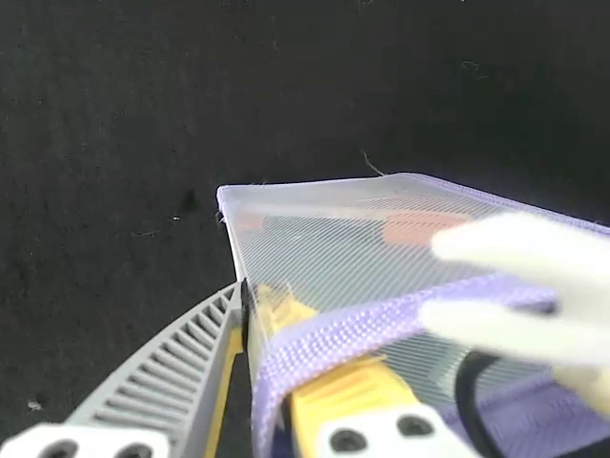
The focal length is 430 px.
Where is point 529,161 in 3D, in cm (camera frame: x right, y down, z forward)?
(16.9, -4.9, 32.5)

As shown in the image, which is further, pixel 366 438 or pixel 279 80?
pixel 279 80

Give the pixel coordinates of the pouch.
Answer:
[362, 248]

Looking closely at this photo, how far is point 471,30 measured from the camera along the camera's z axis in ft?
1.117

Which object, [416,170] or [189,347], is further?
[416,170]

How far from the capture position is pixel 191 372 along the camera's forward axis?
98 mm

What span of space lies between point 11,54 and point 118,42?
0.291 feet

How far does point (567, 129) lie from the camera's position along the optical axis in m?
0.327

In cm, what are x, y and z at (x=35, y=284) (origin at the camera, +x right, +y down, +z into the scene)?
(-20.0, 4.3, 32.1)

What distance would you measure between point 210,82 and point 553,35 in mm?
272

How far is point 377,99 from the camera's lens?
1.096 ft

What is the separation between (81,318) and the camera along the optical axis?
0.314 metres

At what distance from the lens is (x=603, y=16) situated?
1.112ft

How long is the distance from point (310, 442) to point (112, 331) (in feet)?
0.903

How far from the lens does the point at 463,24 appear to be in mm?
341

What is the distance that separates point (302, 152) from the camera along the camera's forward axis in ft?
1.081

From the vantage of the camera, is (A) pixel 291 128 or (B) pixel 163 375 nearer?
(B) pixel 163 375

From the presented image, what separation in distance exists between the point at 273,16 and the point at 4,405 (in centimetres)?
35.4
